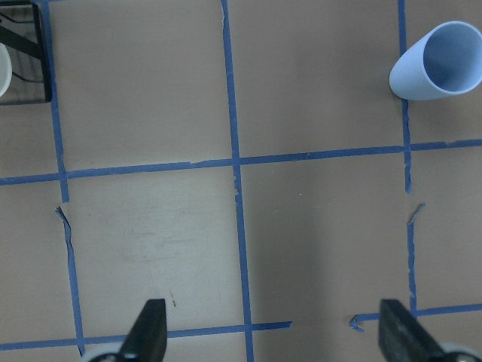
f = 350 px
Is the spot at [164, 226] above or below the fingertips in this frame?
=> above
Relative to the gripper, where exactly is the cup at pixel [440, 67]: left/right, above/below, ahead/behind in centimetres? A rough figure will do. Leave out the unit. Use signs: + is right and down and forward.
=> +24, -17, +32
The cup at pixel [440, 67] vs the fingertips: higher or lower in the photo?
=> higher
